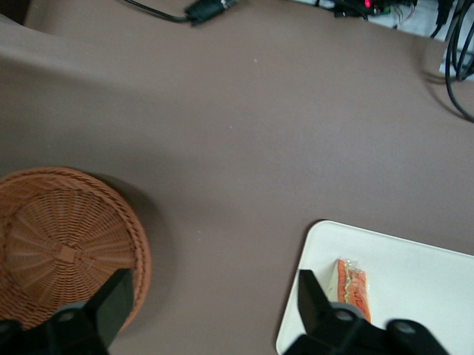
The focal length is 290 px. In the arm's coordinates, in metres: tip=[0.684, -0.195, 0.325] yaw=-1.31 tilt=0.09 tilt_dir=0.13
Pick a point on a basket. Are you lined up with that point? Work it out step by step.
Basket: pixel (69, 231)
Going straight down, the gripper lands at: (228, 197)
Gap right in the picture ≈ -0.260 m
Gap up in the picture ≈ -0.050 m
Picture right, in the arm's axes = (cos(yaw), sin(yaw)) = (cos(-1.31), sin(-1.31)) = (0.258, -0.966)
Picture up, in the arm's axes = (-sin(yaw), cos(yaw)) = (0.966, 0.258)
Move = gap right × picture right + gap up × picture up = -0.260 × (0.258, -0.966) + (-0.050) × (0.966, 0.258) = (-0.115, 0.238) m
New position = tip + move = (0.684, -0.195) + (-0.115, 0.238) = (0.569, 0.043) m
Length of the move = √((-0.115)² + 0.238²) = 0.264 m
Lined up (within 0.02 m)? 0.264 ≥ 0.02, so no
